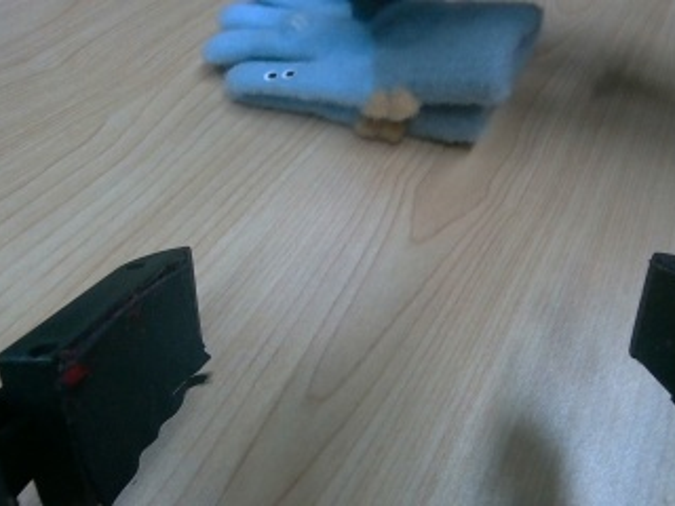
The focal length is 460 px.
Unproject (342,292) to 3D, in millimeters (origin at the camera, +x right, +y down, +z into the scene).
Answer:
(2, 11, 133)

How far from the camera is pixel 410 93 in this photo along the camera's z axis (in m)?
0.154

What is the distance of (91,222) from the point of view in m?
0.152

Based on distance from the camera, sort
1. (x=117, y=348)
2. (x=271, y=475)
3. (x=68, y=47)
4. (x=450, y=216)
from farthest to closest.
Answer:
(x=68, y=47)
(x=450, y=216)
(x=271, y=475)
(x=117, y=348)

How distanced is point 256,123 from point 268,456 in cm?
12.3

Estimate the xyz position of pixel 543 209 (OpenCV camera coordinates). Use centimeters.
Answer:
(7.0, -1.5, 15.0)

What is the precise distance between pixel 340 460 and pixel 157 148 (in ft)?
0.420

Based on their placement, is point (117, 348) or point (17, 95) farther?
point (17, 95)

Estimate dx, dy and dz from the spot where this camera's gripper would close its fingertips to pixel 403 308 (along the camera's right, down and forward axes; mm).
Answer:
(0, 9, 18)

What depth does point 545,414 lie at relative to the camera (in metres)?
0.109

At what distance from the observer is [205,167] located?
0.544ft

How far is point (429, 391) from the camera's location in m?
0.114

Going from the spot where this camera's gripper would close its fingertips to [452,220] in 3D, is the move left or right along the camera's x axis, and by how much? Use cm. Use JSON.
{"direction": "right", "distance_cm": 1.9}

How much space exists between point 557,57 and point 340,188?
13.3 cm

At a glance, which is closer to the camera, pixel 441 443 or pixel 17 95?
pixel 441 443

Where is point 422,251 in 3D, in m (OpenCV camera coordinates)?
(0.027, 0.000, 0.141)

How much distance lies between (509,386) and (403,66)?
0.362 ft

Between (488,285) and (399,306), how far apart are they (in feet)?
0.091

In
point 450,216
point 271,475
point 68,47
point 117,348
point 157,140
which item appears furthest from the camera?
point 68,47

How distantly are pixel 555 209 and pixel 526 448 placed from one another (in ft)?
0.268

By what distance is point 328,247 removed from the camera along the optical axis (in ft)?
0.468

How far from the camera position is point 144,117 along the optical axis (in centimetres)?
18.4

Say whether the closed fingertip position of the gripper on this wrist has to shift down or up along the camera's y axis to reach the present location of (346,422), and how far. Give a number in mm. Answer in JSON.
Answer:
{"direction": "down", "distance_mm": 35}

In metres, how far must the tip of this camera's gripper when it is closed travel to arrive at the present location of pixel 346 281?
0.029

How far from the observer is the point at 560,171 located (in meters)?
0.161

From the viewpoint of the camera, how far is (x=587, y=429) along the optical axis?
0.351 ft
